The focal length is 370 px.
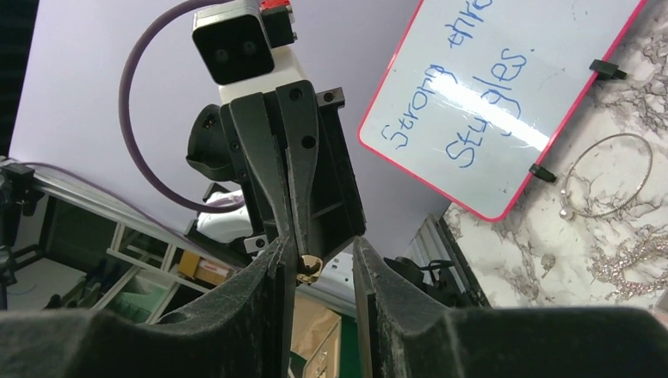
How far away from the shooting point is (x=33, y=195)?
2.693 feet

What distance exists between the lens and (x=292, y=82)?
243mm

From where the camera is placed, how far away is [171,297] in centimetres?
261.8

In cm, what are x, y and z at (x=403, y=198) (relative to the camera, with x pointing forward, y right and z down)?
(85.4, 15.9, 2.2)

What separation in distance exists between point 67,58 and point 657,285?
1.004 metres

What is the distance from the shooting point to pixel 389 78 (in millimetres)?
657

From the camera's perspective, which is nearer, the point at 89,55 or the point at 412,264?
the point at 412,264

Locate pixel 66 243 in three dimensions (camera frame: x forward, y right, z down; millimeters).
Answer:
(2788, -2010, 408)

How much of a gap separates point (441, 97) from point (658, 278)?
37.7cm

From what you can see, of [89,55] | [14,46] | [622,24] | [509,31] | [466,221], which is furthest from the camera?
[14,46]

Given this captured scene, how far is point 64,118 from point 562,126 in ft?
3.094

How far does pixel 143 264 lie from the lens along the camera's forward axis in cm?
265.8

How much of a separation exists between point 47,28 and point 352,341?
0.934 m

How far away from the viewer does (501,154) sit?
54.9cm

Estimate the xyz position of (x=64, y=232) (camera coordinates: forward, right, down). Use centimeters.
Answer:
(277.9, -202.2, 32.3)

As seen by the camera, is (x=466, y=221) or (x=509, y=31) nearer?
(x=509, y=31)

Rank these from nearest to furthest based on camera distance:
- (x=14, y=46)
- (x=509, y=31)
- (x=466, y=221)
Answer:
(x=509, y=31), (x=466, y=221), (x=14, y=46)

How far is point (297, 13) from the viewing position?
0.728m

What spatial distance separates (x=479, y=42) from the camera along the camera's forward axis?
0.570m

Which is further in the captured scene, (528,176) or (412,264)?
(412,264)

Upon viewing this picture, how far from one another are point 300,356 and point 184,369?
112.2 centimetres

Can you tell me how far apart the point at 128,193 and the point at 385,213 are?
592mm

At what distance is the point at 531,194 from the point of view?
1.794ft
